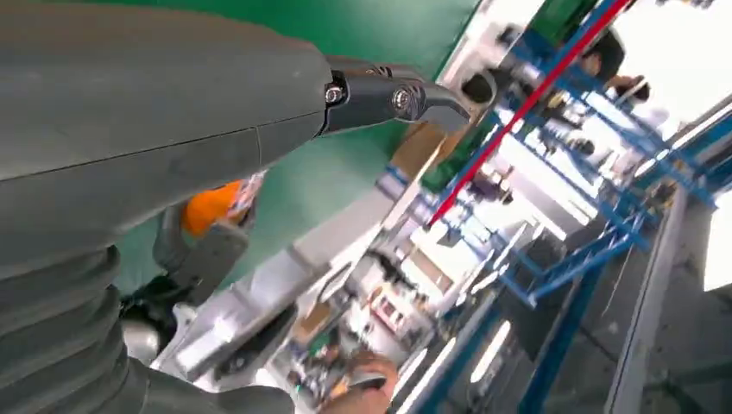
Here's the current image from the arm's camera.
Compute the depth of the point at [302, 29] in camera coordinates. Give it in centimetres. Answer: 45.1 centimetres
